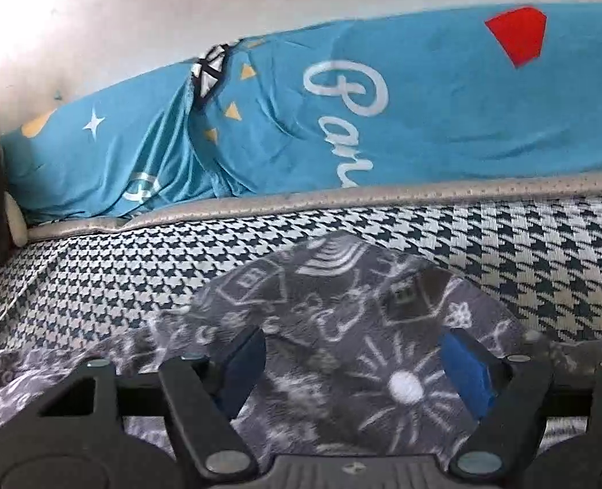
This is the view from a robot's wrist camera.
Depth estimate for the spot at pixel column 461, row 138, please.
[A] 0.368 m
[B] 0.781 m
A
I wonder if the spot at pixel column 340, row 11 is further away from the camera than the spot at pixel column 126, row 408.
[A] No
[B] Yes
B
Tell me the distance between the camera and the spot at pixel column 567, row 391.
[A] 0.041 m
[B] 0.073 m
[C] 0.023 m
B
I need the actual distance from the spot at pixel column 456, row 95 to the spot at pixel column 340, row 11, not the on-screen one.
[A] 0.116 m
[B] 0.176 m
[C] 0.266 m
B
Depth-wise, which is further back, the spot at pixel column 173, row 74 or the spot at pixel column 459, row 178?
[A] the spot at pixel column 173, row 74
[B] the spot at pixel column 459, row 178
A
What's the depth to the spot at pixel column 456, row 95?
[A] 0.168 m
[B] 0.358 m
B
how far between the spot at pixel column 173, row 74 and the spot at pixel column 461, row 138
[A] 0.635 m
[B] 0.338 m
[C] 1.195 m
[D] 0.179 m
B
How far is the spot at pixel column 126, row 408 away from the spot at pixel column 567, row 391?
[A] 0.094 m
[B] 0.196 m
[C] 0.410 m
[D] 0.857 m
A
